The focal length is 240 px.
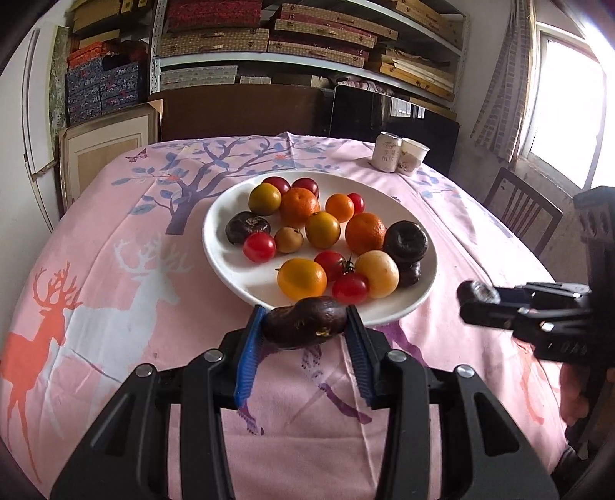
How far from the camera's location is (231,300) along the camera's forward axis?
7.80 inches

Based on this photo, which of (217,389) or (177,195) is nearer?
(217,389)

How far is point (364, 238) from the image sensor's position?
0.240 metres

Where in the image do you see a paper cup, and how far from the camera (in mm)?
(413, 156), 492 mm

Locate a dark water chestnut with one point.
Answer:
(304, 321)

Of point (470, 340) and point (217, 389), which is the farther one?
point (470, 340)

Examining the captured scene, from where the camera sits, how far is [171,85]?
0.818 m

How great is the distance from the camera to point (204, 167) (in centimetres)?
39.5

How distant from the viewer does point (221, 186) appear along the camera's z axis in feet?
1.150

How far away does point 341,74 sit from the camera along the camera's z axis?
1.071 m

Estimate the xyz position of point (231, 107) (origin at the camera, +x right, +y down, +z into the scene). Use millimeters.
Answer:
(-355, -712, 963)

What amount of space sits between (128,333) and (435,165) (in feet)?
5.707

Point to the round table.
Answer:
(96, 269)

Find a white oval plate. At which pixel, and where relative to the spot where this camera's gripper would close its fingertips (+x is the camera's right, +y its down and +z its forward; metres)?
(219, 246), offset (-0.081, -0.041, 0.089)

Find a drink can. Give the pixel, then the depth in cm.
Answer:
(388, 156), 49.5 cm

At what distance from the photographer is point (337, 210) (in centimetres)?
28.2

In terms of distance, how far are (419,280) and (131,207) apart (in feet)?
1.262

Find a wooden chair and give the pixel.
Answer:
[519,215]

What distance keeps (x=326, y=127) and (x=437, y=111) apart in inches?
32.67

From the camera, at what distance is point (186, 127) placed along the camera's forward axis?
0.936m

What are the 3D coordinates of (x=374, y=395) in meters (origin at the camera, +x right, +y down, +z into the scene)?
(0.023, 0.046, 0.064)

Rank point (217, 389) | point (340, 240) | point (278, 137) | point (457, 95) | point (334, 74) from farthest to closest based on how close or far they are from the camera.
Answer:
1. point (457, 95)
2. point (334, 74)
3. point (278, 137)
4. point (340, 240)
5. point (217, 389)

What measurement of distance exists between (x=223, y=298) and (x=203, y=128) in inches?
43.18
